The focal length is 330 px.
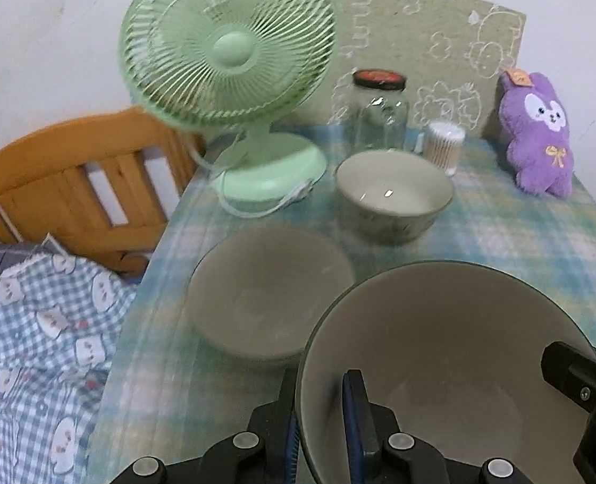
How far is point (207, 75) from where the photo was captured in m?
0.269

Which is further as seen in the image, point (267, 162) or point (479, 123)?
point (479, 123)

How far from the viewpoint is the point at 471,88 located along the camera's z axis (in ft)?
1.537

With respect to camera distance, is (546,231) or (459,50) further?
(459,50)

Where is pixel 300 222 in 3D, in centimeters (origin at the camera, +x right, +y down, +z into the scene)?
(0.3, -2.3, 39.0)

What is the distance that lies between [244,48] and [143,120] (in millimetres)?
351

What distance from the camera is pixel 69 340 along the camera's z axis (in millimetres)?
534

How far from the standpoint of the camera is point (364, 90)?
38.7 centimetres

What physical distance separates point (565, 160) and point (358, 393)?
0.529m

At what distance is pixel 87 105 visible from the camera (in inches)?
20.10

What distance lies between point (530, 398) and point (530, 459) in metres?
0.030

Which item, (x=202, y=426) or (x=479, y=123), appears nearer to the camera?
(x=202, y=426)

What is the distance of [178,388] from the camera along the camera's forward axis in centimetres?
24.9

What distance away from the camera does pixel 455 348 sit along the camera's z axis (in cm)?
13.6

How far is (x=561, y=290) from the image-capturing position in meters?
0.287

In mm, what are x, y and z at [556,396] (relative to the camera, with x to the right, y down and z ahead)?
(113, 63, 98)

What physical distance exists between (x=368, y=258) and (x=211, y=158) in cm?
33.7

